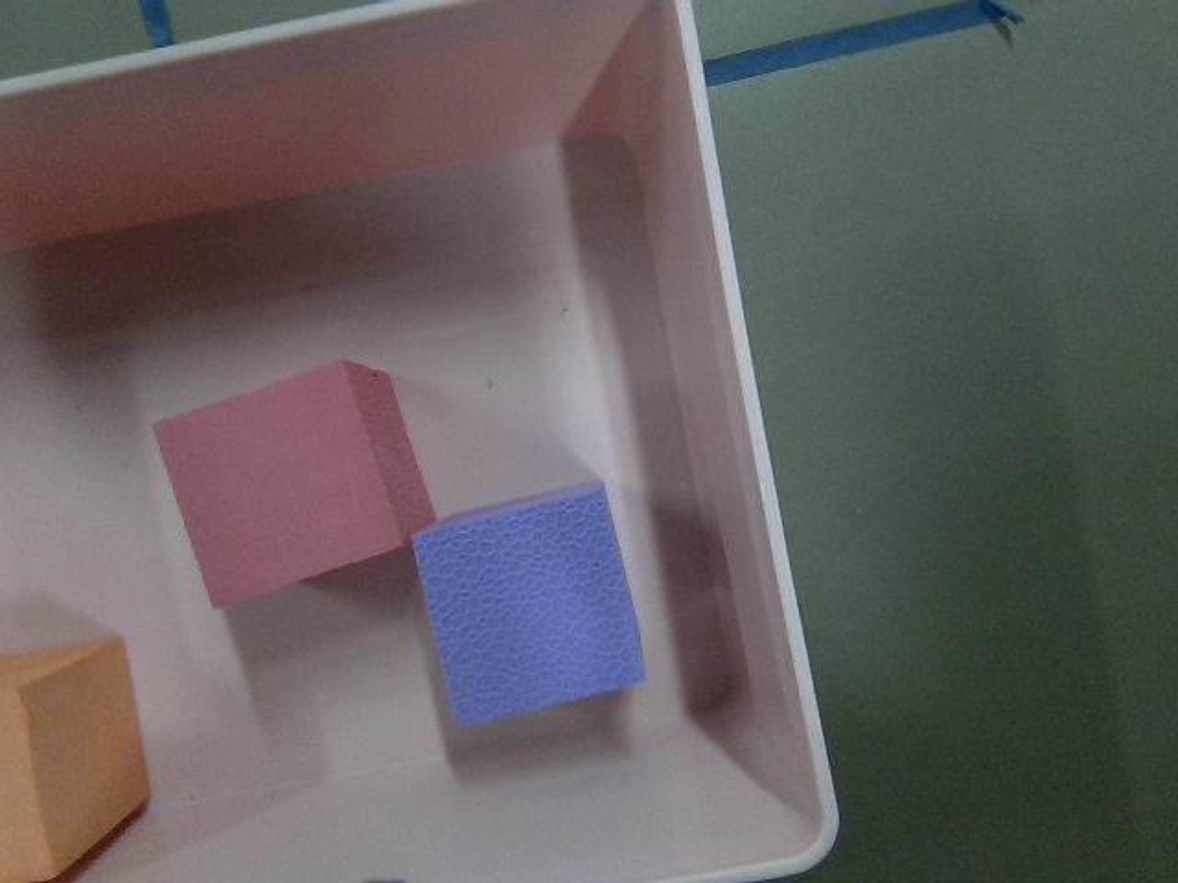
Someone wants to drag the red-pink block at x=297, y=477 to the yellow block at x=70, y=745. Do they drag it right or left in the picture?

left

Hey, quick question: would the red-pink block at x=297, y=477 be narrow enough for the gripper if the fingers open to 0.052 metres?

No

Within the camera frame, is the yellow block at x=70, y=745 situated up or down from the red-pink block at x=297, y=477?

down

